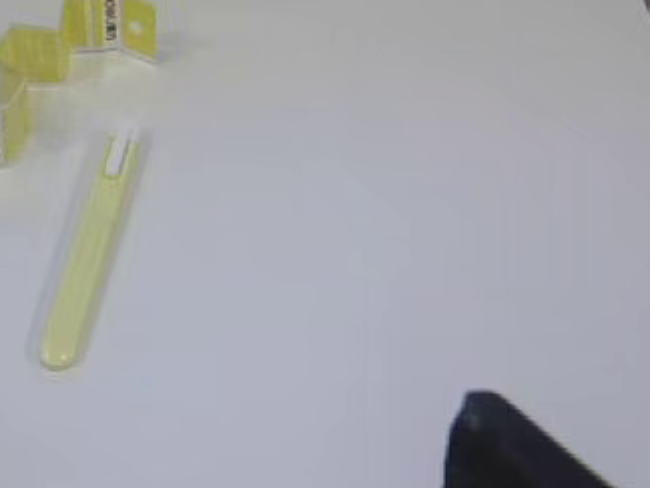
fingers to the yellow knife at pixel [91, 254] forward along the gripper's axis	27 centimeters.
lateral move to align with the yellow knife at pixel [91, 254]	Left: 4 centimeters.
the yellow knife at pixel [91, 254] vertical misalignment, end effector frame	Down: 11 centimeters.
